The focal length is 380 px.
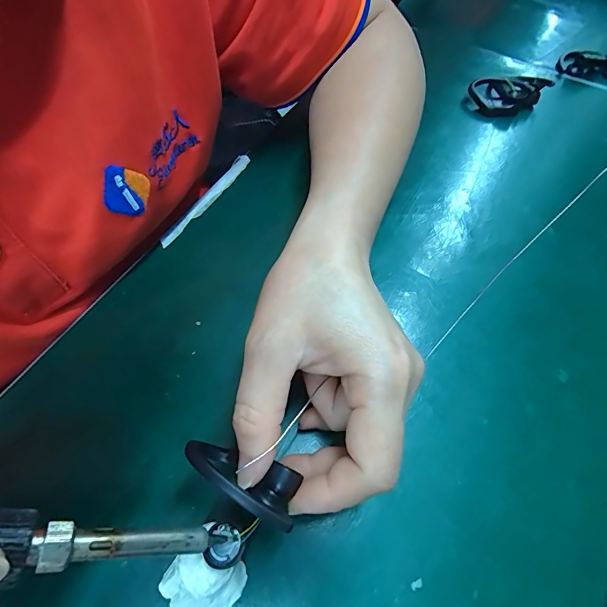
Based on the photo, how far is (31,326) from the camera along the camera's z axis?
20.8 cm

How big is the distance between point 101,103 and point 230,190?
0.112 metres

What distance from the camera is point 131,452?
0.193 m

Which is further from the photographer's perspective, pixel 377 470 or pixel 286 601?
pixel 286 601

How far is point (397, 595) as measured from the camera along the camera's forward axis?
0.169 m

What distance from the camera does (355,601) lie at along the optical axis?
0.555ft

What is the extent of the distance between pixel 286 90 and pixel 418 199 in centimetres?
12.2

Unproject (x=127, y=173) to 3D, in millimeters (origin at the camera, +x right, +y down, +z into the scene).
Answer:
(-93, -69, 199)

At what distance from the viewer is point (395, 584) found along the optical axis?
0.561 ft

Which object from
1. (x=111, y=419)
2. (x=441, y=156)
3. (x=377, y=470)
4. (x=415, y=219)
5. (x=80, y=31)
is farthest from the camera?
(x=441, y=156)

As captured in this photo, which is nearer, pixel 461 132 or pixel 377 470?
pixel 377 470

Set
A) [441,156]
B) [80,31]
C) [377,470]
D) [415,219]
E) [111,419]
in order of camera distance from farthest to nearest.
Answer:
1. [441,156]
2. [415,219]
3. [111,419]
4. [80,31]
5. [377,470]

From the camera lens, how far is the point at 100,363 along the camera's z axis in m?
0.214

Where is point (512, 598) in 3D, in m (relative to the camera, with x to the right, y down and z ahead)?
(0.092, 0.130, 0.172)

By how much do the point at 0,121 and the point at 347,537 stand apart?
0.247 metres

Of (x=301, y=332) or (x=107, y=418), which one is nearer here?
(x=301, y=332)

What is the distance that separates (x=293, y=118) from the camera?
12.02 inches

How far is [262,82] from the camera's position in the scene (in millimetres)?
240

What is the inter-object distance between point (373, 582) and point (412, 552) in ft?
0.071

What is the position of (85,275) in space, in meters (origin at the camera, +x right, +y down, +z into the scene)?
(-0.125, -0.016, 0.218)

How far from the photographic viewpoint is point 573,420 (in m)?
0.213

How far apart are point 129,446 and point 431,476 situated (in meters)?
0.153

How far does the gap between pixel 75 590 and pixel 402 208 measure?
284 millimetres
